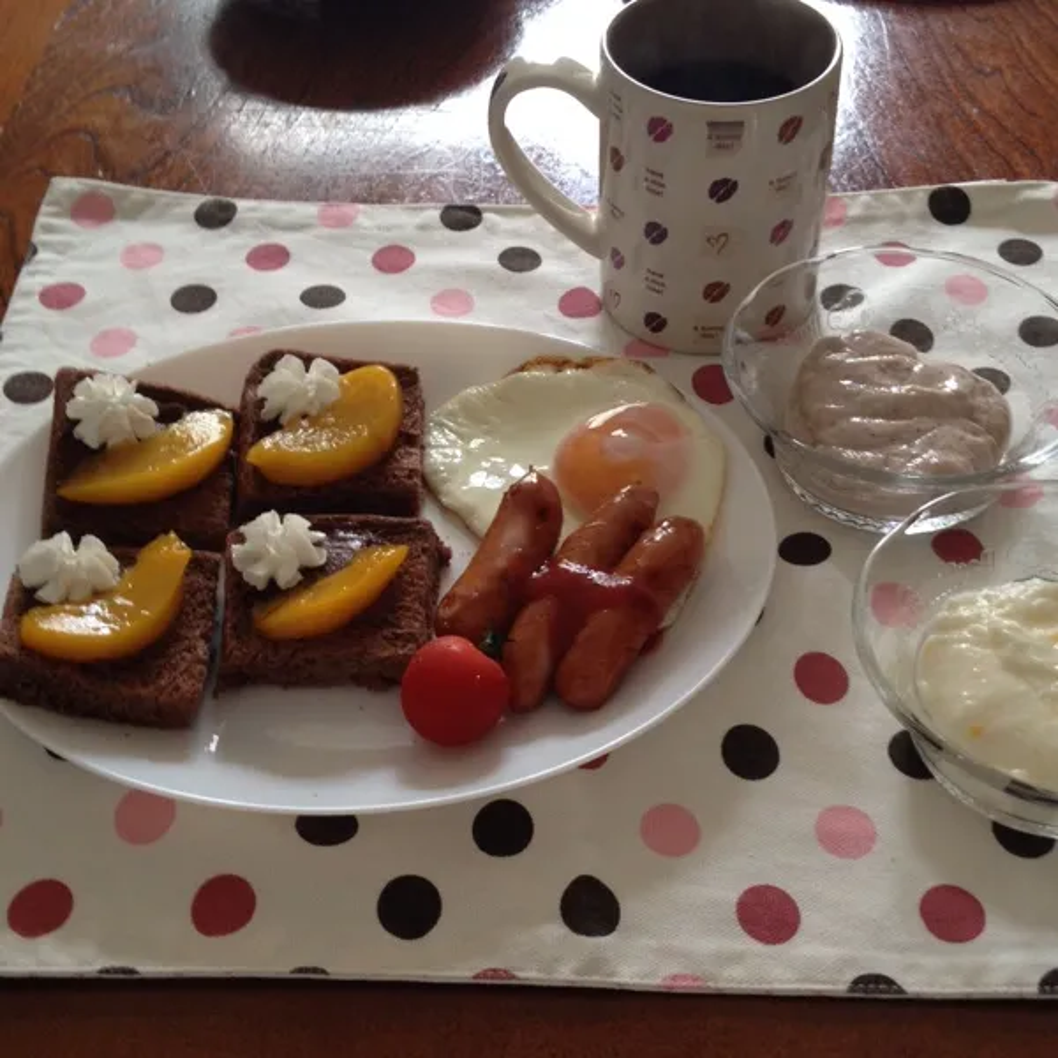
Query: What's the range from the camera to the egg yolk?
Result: 59.7 centimeters.
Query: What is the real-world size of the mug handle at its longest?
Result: 6.6 centimeters.
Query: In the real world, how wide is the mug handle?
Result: 3.7 centimeters.
